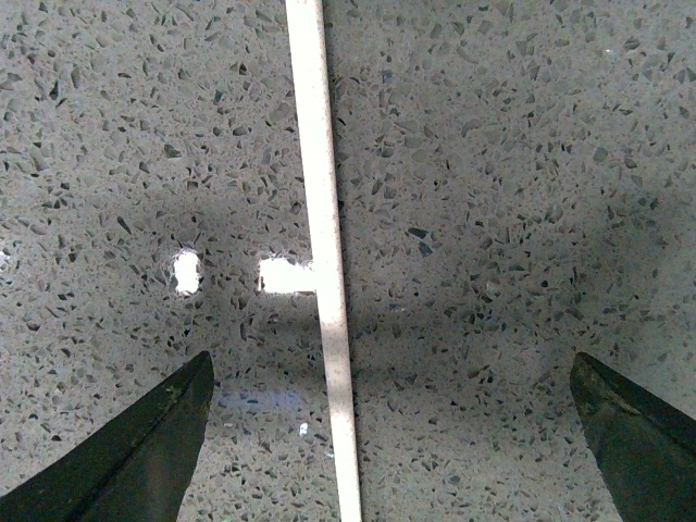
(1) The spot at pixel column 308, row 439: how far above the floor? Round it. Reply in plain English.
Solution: Relative to the floor, the height of the spot at pixel column 308, row 439 is 0 in.
